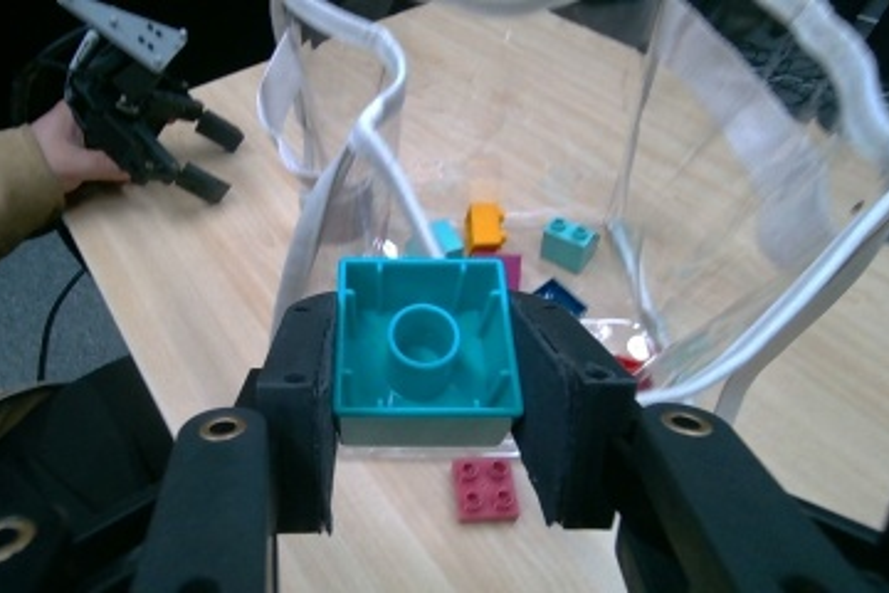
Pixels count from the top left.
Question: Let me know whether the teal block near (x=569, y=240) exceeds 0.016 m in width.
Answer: yes

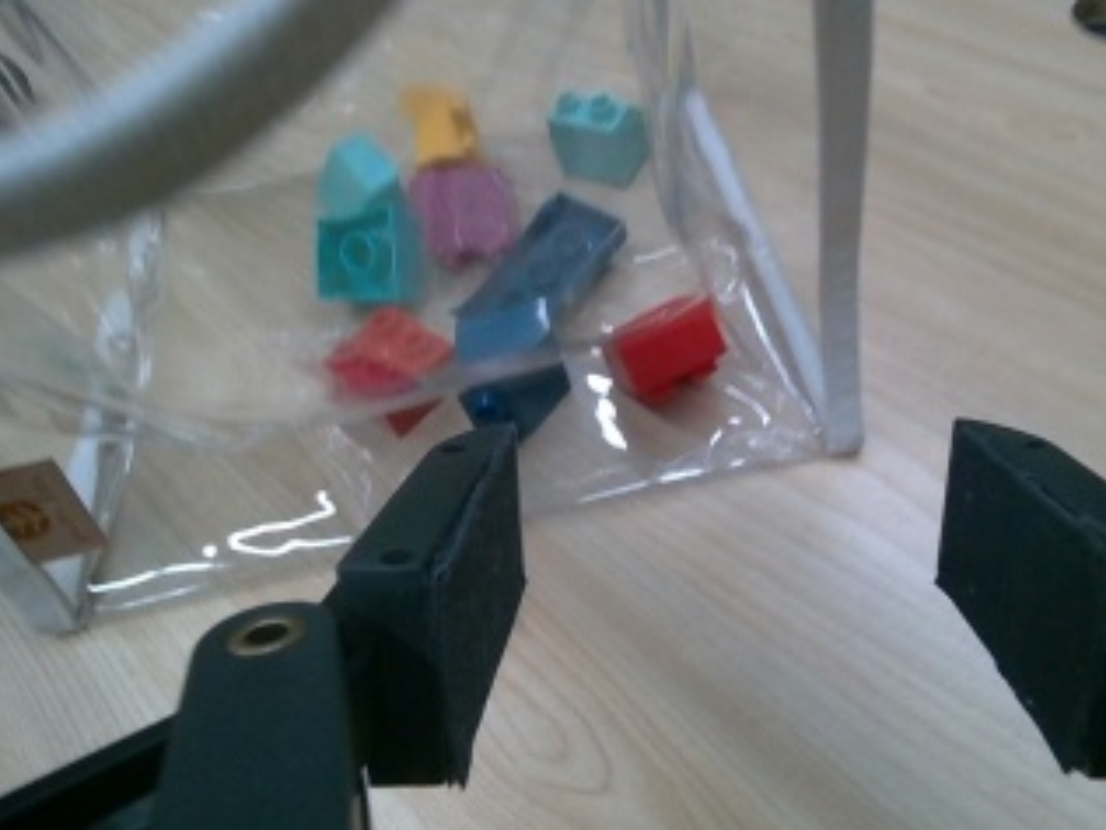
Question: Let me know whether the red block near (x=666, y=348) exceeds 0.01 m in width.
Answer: yes

